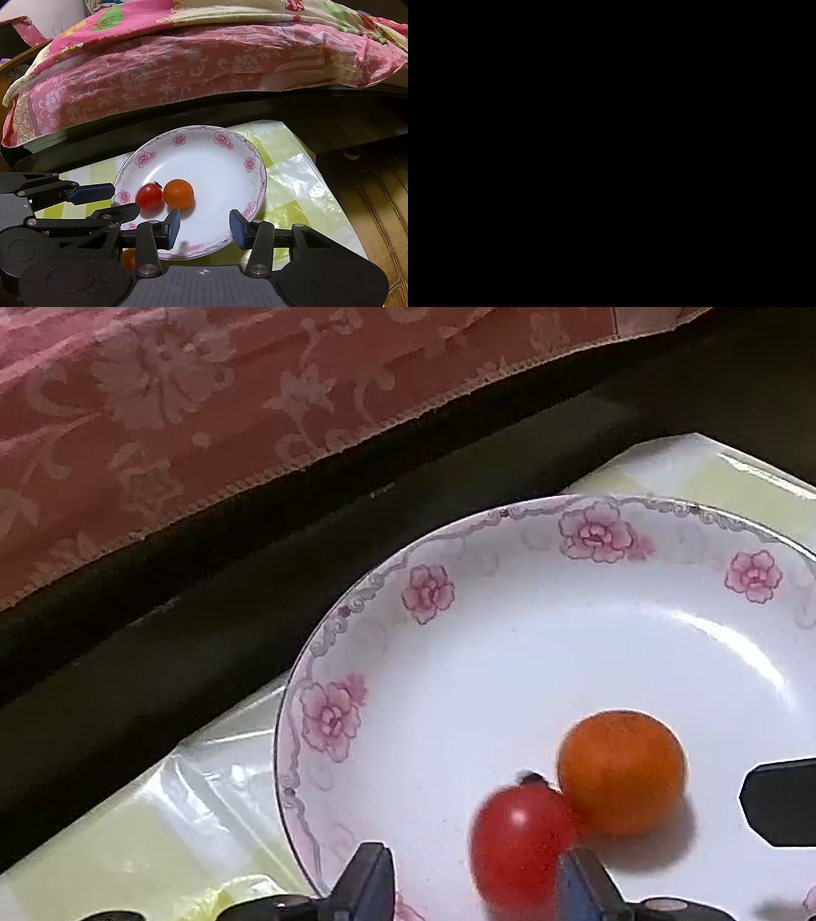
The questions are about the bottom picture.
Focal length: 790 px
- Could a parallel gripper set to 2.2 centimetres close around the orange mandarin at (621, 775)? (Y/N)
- N.
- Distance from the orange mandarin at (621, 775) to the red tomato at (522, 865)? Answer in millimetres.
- 35 millimetres.
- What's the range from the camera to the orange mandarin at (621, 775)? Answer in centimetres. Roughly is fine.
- 20 centimetres.
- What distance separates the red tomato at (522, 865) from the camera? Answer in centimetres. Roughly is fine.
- 19 centimetres.
